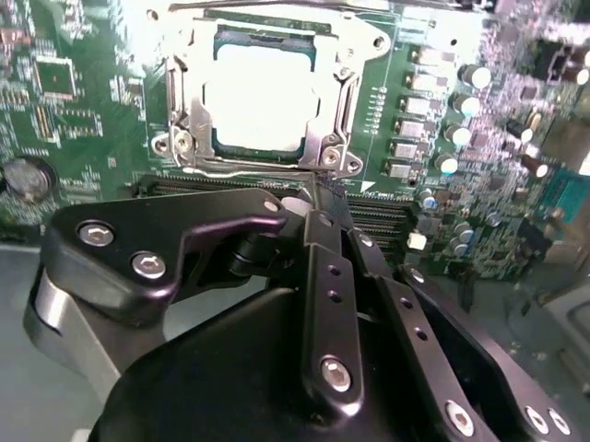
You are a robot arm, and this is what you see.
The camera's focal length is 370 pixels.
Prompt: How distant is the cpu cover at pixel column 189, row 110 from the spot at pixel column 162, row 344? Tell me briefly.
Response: roughly 12.0 centimeters

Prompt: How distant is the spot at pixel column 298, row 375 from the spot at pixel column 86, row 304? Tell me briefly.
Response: roughly 4.4 centimeters

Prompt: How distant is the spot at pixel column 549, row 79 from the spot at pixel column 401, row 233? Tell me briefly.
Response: roughly 9.4 centimeters

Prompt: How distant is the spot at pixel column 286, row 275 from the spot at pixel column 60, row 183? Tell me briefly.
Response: roughly 14.4 centimeters

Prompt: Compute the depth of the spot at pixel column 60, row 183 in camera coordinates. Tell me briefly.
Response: Maybe 18.5 centimeters.

